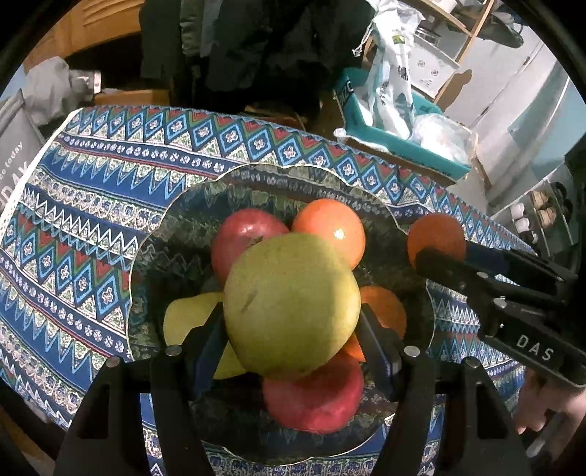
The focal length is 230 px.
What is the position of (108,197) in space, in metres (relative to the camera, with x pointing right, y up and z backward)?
(-0.207, 0.055, -0.187)

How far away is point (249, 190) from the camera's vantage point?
227 mm

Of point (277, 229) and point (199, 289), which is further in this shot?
point (199, 289)

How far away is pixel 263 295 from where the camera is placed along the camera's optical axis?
85 mm

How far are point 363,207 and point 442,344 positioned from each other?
0.175 meters

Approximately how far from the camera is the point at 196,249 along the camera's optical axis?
0.200 meters

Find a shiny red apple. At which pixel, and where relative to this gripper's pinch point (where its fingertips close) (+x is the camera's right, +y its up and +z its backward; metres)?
(245, 234), offset (-0.031, 0.043, -0.021)

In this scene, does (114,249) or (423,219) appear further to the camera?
(114,249)

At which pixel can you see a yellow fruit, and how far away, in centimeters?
(190,318), 12.7 centimeters

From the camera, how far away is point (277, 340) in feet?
0.272

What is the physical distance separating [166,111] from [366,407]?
0.414m

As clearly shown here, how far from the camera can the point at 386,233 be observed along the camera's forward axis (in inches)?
7.88

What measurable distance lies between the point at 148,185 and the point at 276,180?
0.475ft

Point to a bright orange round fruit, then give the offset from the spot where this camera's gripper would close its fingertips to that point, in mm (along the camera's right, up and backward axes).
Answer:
[329,230], offset (29, 47, -37)

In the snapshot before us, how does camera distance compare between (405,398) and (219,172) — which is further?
(219,172)

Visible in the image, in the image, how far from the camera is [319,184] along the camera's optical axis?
0.236m

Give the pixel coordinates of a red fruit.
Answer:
(314, 399)

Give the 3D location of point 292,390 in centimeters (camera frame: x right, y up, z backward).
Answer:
(0.0, -8.5, -11.3)

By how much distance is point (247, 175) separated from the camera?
0.226 metres

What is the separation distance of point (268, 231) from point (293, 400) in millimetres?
112

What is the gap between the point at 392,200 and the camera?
262mm

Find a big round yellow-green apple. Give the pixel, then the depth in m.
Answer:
(290,304), 0.084 m
